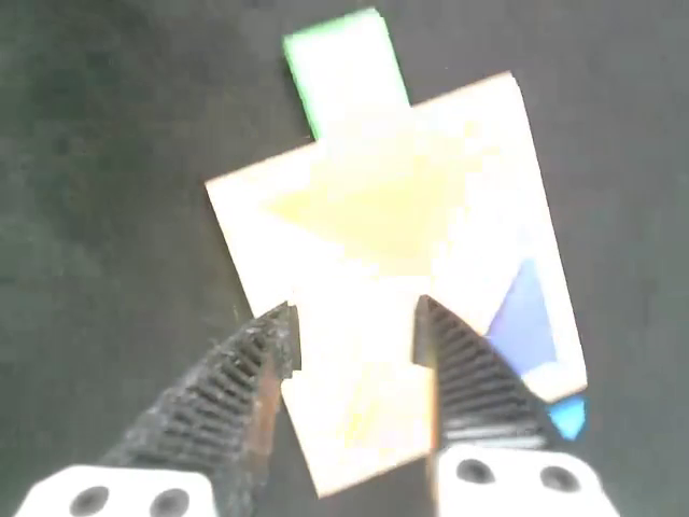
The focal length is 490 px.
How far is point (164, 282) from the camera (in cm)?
17.7
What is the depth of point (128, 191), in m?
0.17
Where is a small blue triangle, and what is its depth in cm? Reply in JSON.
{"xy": [568, 415], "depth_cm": 21.3}
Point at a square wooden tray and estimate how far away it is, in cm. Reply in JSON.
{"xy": [225, 221], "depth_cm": 17.6}
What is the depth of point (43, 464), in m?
0.18
